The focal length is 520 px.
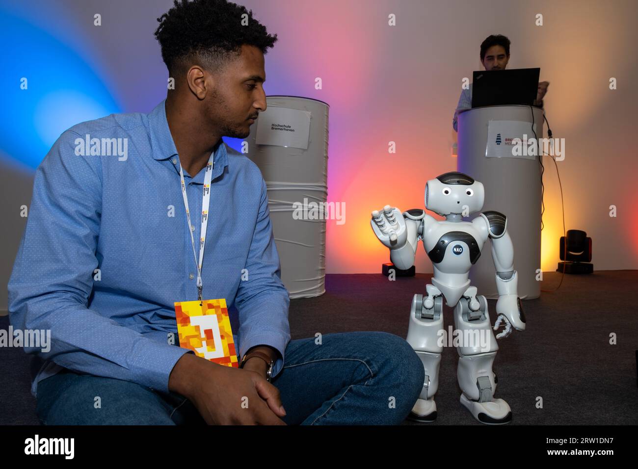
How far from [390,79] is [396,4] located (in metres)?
0.68

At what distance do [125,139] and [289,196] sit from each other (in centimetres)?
231

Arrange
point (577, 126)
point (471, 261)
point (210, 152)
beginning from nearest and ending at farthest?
point (210, 152) → point (471, 261) → point (577, 126)

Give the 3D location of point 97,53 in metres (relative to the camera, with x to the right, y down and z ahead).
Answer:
(-1.76, -1.44, 4.10)

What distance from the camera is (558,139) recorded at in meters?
5.08

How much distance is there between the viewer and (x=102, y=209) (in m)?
1.13

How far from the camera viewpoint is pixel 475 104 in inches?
137

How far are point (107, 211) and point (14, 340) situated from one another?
1.92 feet

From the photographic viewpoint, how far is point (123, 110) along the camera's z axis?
4184mm

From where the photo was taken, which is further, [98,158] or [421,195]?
[421,195]

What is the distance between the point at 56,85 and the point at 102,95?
0.39 meters

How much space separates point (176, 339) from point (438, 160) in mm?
4099

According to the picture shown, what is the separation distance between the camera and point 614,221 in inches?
204

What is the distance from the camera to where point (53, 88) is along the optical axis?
12.1 ft

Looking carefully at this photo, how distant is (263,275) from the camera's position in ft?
4.45

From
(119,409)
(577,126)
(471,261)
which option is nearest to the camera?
(119,409)

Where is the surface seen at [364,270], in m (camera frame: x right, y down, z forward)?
(0.44, 0.35, 4.94)

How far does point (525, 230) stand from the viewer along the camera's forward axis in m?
3.44

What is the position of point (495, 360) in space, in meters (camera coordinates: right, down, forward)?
(0.77, 0.55, 2.26)

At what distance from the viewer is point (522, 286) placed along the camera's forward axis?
3516mm

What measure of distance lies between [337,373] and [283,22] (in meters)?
4.12

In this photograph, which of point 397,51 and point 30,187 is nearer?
point 30,187

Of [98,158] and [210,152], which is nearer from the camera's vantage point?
[98,158]
